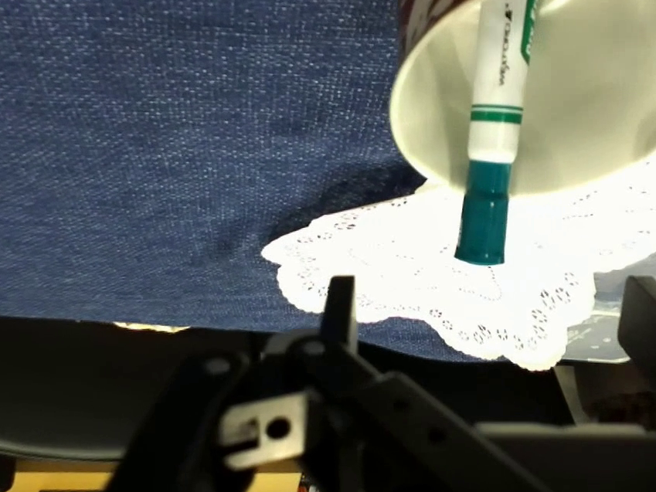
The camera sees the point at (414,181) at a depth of fourteen inches.
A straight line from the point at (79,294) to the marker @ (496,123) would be seventeen inches long.
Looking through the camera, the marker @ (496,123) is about seven inches away.
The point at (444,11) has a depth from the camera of five inches.
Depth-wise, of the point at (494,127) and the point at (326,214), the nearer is the point at (494,127).
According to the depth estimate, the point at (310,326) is twenty-two inches from the camera.
